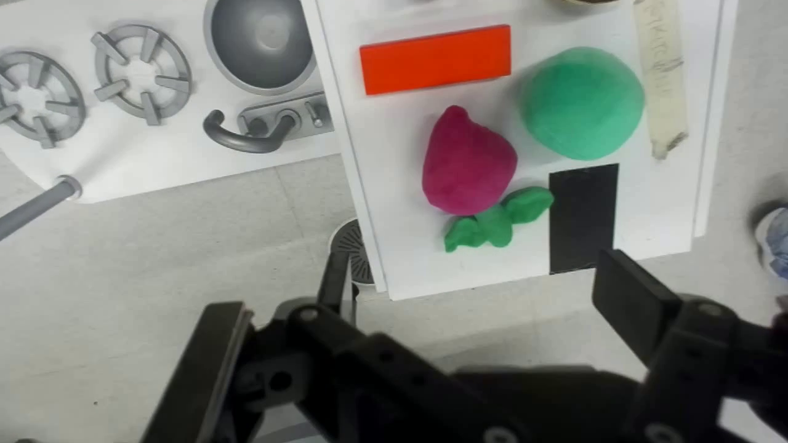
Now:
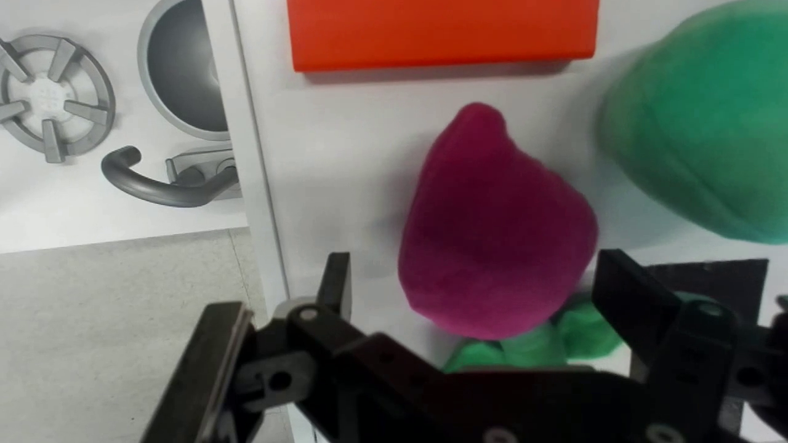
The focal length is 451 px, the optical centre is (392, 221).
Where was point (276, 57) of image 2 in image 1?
[354, 85]
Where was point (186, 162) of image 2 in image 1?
[251, 115]
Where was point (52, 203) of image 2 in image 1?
[153, 155]
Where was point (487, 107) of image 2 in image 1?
[459, 108]
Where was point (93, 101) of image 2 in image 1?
[175, 73]
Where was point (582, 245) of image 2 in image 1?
[509, 166]
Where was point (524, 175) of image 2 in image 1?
[477, 138]
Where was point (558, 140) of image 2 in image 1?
[501, 111]
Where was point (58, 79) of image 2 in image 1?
[148, 59]
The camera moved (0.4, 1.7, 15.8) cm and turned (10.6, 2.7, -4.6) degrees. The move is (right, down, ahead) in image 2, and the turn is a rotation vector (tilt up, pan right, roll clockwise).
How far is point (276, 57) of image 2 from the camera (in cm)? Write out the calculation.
Match in image 1: (354, 85)
Lens distortion: small
Without the rotation = (354, 85) rotated by (-10.6, -2.7, 4.6) degrees = (342, 168)
Parallax in y = 168 - 57 = 111 px
Pixels from centre = 168 - 221 = -53 px
Depth = (focal length * move down - pixels from centre * move ahead) / parallax = (451 * 1.7 - (-53) * 15.8) / 111 = (766.7 - (-837.4)) / 111 = 1604.1 / 111 = 14.5 cm
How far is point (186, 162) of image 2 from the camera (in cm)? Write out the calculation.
Match in image 1: (251, 115)
Lens distortion: small
Without the rotation = (251, 115) rotated by (-10.6, -2.7, 4.6) degrees = (237, 188)
Parallax in x = 237 - 186 = 51 px
Pixels from centre = 237 - 392 = -155 px
Depth = (focal length * move right - pixels from centre * move ahead) / parallax = (451 * 0.4 - (-155) * 15.8) / 51 = (180.4 - (-2449)) / 51 = 2629.4 / 51 = 51.6 cm
